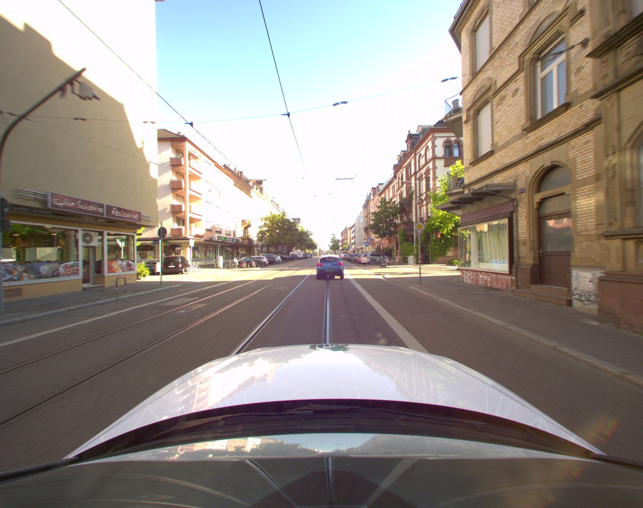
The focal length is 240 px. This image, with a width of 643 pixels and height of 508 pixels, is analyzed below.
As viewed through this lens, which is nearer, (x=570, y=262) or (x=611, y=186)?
(x=611, y=186)

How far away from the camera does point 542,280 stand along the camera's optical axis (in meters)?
7.81

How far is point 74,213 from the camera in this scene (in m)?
9.88

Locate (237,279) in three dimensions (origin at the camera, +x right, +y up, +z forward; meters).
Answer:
(-5.88, -1.76, 15.95)

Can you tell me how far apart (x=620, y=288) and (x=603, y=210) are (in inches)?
60.3

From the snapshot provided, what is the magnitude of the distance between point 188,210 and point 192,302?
25.3 m

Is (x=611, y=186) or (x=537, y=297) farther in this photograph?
(x=537, y=297)

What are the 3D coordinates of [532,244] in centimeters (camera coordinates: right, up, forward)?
(682, 26, 794)

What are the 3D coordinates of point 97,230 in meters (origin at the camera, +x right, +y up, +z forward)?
(-11.04, 1.05, 11.63)

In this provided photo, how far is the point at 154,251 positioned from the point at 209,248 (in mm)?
7426

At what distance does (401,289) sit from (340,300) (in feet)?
11.4

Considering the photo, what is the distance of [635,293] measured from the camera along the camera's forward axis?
4267 mm

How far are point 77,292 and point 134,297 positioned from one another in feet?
9.76

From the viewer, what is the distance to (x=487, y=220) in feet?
32.2

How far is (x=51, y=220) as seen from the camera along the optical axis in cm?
974

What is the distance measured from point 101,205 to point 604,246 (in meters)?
17.0

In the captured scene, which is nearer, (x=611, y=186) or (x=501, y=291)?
(x=611, y=186)

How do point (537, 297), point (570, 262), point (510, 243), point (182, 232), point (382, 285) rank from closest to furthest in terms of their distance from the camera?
1. point (570, 262)
2. point (537, 297)
3. point (510, 243)
4. point (382, 285)
5. point (182, 232)

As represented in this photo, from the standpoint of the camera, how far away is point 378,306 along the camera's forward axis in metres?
6.88

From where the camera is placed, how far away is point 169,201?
28.9m

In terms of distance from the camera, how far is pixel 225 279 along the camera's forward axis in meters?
16.2

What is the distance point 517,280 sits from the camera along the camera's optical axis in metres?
8.40

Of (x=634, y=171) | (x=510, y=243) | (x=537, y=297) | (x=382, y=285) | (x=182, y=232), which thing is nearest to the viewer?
(x=634, y=171)
